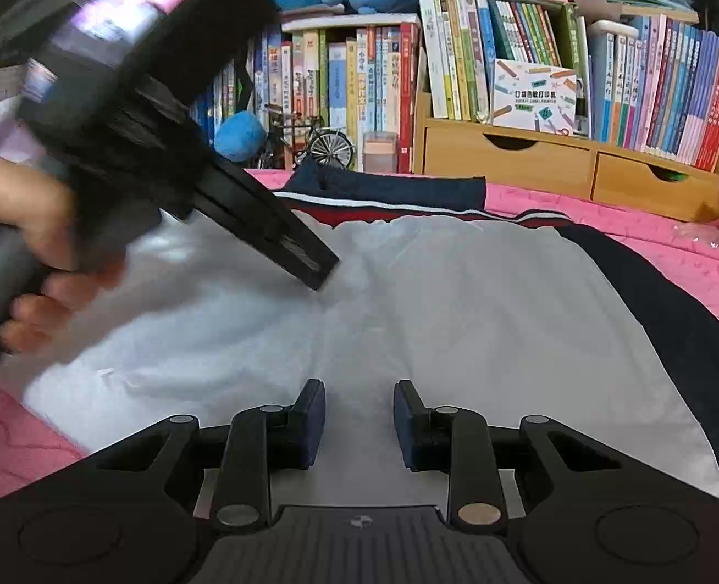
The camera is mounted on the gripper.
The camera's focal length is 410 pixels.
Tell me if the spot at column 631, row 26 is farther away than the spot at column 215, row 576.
yes
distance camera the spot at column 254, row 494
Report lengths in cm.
6.2 centimetres
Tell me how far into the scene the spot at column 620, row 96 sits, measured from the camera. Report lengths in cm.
43.5 centimetres
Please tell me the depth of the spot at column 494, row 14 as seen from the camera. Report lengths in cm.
47.3 centimetres
